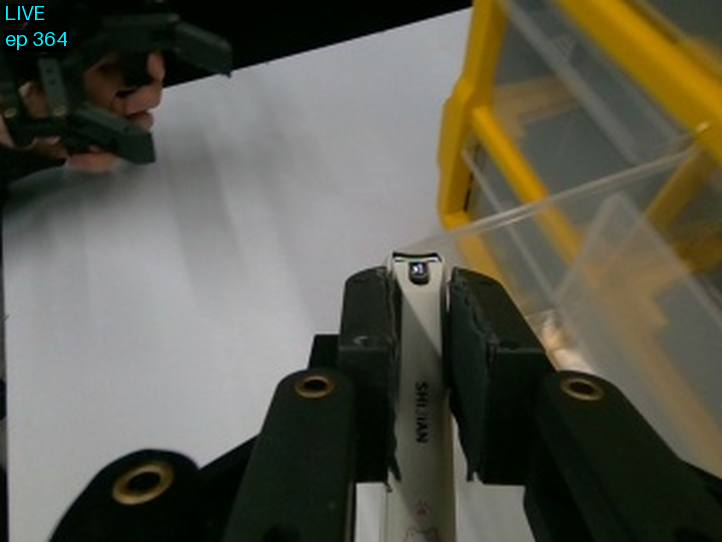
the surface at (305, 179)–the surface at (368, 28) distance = 0.24m
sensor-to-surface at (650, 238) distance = 0.15m
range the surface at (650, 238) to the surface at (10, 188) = 0.48m
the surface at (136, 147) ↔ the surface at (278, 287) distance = 0.14m
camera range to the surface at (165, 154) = 0.43m
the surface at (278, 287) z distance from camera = 0.36m
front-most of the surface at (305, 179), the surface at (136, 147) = the surface at (136, 147)
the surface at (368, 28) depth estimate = 0.55m
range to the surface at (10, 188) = 0.42m
